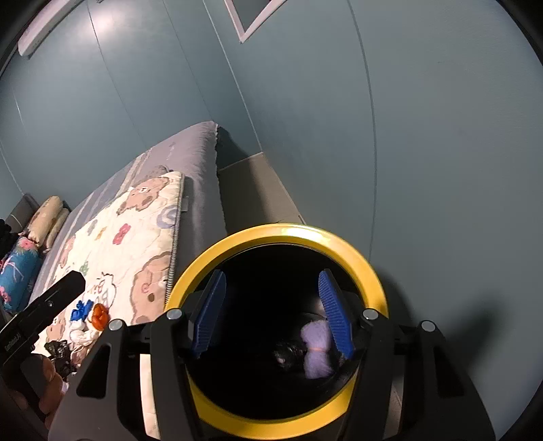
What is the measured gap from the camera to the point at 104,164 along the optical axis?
53.25 inches

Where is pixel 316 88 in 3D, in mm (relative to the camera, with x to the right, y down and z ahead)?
(73, -219, 294)

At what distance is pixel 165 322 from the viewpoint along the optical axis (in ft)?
0.226

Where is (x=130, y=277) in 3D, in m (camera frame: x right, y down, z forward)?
(-0.297, 0.121, 0.349)

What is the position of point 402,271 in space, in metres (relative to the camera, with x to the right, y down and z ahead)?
(0.191, 0.076, 0.259)

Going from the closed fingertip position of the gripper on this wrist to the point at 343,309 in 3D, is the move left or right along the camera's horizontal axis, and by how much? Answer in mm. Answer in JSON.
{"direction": "right", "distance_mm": 30}

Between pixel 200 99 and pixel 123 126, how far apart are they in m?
0.677

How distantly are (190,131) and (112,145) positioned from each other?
794mm

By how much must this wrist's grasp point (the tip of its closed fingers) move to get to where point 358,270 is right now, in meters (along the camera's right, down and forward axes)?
(0.093, 0.019, 0.082)

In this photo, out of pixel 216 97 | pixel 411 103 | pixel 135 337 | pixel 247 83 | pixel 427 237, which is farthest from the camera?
pixel 216 97

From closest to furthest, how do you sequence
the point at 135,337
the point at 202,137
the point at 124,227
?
the point at 135,337
the point at 124,227
the point at 202,137

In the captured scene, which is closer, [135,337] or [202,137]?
[135,337]

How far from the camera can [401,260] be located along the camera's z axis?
10.07 inches

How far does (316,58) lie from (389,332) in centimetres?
33.5

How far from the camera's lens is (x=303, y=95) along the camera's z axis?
0.359m

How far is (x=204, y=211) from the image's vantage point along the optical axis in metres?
0.591

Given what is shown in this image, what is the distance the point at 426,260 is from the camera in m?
0.194

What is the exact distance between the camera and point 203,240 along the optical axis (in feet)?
1.619

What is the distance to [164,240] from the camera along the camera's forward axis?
0.408m

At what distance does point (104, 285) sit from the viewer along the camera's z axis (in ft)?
1.212

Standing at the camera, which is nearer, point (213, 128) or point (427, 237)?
point (427, 237)

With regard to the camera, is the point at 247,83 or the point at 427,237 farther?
the point at 247,83

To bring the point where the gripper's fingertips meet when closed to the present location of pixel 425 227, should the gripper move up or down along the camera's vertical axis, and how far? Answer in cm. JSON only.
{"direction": "up", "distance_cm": 2.8}

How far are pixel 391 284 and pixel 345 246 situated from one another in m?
0.162

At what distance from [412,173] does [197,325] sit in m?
0.221

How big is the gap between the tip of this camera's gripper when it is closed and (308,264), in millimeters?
168

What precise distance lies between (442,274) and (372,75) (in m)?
0.224
